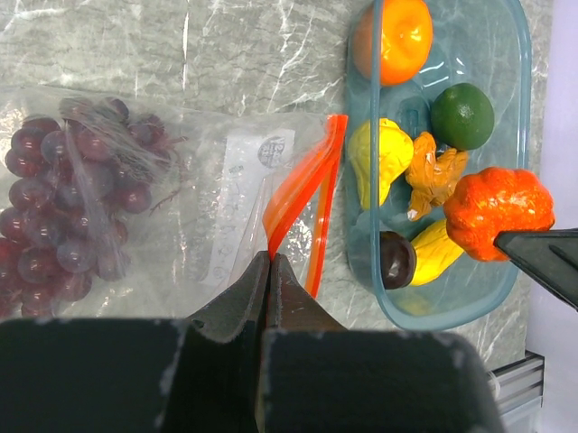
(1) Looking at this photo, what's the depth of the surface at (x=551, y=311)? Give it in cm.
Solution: Around 62.0cm.
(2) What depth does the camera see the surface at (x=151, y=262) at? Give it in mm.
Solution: 283mm from the camera.
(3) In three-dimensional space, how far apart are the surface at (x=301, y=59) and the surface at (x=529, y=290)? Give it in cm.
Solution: Around 55.5cm, point to point.
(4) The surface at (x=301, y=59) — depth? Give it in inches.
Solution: I'd say 13.5in.
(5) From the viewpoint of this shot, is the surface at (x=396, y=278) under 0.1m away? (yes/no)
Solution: No.
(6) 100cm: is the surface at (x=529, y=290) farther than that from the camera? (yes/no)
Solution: No.
